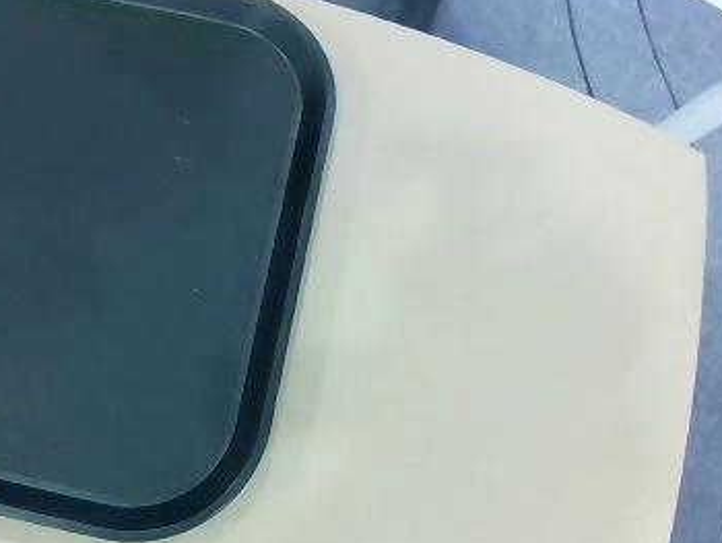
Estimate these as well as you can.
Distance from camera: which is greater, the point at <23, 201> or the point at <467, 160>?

The point at <467, 160>.

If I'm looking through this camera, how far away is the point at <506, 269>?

37.7 centimetres.

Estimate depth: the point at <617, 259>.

39.7 centimetres.

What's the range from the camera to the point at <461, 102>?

39.5 centimetres.

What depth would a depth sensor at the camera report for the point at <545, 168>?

39.9 centimetres.

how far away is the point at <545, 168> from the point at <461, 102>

5.8 centimetres.

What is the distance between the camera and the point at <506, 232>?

38.2 centimetres.

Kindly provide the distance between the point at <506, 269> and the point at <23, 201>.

23.7 centimetres.

